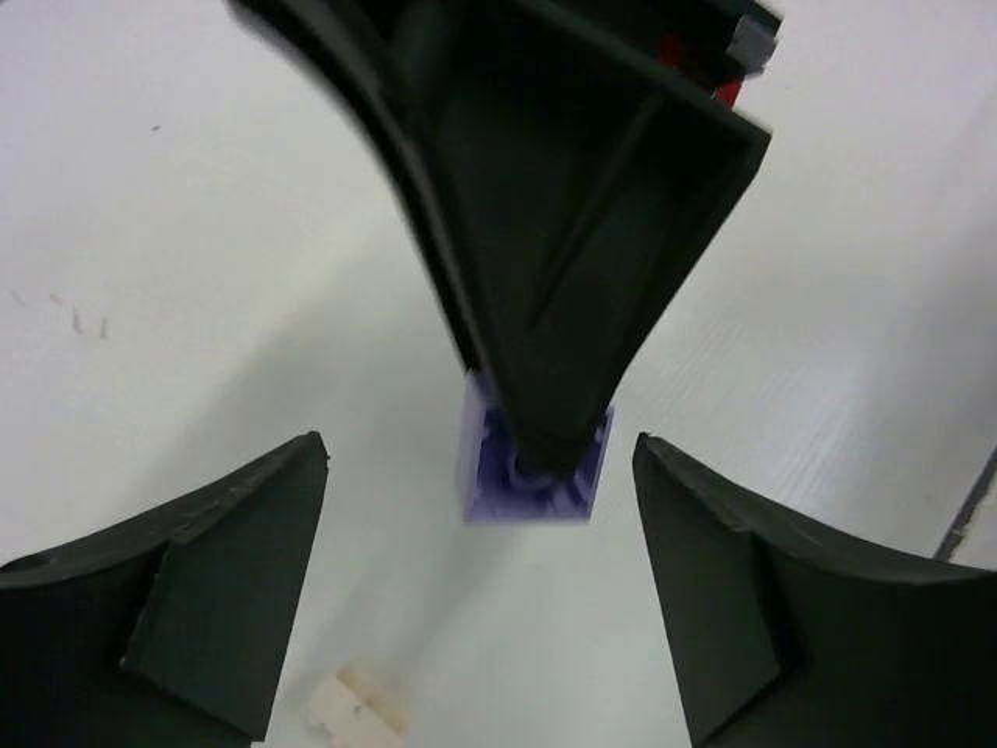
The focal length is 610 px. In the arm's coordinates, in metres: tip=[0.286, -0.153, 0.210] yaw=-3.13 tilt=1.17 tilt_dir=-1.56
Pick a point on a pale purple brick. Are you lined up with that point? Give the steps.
Pale purple brick: at (539, 496)
Where the gripper would land if lowered vertically: (476, 450)
Offset right in the image: about 0.015 m
Offset up in the image: about -0.011 m
Image right, in the arm's axes = (cos(yaw), sin(yaw)) = (cos(-3.13), sin(-3.13)) = (-1.000, -0.012)
Image up, in the arm's axes = (-sin(yaw), cos(yaw)) = (0.012, -1.000)
Move = offset right * image right + offset up * image up = 0.015 * (-1.000, -0.012) + (-0.011) * (0.012, -1.000) = (-0.015, 0.011) m
New position = tip + move = (0.286, -0.153) + (-0.015, 0.011) = (0.271, -0.142) m
Length of the move = sqrt((-0.015)^2 + 0.011^2) = 0.019 m
Lined up (within 0.02 m)? 0.019 < 0.02, so yes
